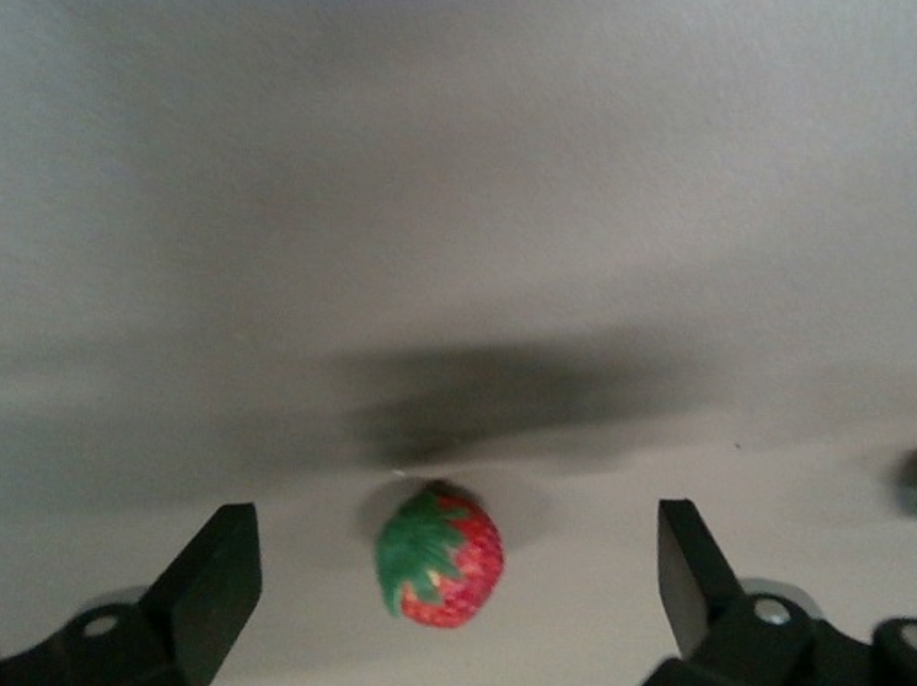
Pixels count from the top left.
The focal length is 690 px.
Query: how wide would u say the strawberry at (438, 548) is
(Unit: m) Round it.
Result: 0.03 m.
